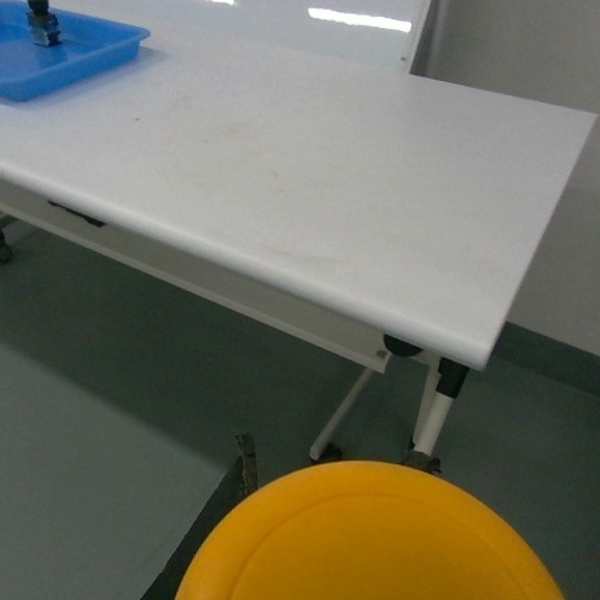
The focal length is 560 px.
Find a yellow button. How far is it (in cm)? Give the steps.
Location: (376, 575)
Endpoints: (189, 565), (543, 565)
Apparent size = 543 − 189 = 354 px
Real size ≈ 4.5 cm
Distance = focal length × real size ÷ apparent size = 560 × 4.5 ÷ 354 = 7.1 cm
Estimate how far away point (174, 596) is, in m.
0.07
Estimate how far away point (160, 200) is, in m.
0.52
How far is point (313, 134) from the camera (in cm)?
62.3
